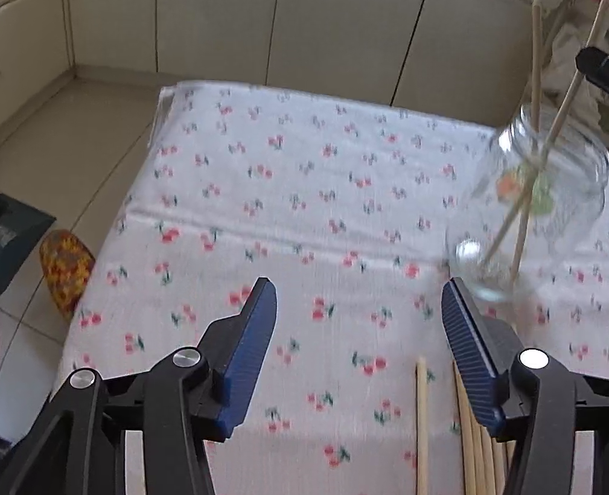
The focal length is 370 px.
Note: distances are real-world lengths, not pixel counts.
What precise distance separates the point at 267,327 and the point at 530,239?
0.158m

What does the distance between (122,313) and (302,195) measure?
0.503 feet

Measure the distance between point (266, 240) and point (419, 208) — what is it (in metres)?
0.126

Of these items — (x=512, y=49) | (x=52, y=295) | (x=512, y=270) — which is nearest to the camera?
(x=512, y=270)

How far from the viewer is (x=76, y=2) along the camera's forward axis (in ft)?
2.773

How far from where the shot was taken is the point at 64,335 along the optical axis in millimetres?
589

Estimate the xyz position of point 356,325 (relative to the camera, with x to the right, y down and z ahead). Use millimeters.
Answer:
(29, 46, 214)

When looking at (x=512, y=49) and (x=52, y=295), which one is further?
(x=512, y=49)

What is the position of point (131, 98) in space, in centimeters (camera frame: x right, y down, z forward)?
(-57.9, -45.3, 104.9)

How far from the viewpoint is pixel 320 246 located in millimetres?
248

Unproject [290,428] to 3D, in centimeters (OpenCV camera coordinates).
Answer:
(-1.0, 9.0, 17.1)

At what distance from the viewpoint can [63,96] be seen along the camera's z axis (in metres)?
1.015

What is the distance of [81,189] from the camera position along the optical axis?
80.8cm

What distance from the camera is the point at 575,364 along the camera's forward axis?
0.664 feet

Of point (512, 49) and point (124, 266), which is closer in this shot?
point (124, 266)

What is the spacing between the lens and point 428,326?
8.59 inches

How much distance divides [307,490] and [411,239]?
0.602ft

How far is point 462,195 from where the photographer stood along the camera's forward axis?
0.303 metres

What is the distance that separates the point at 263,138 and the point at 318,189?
74mm

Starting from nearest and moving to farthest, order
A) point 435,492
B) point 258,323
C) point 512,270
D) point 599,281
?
point 258,323
point 435,492
point 512,270
point 599,281

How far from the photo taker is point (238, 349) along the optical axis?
90 millimetres

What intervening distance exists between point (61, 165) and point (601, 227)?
1.132 m

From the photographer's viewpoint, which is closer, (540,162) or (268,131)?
(540,162)
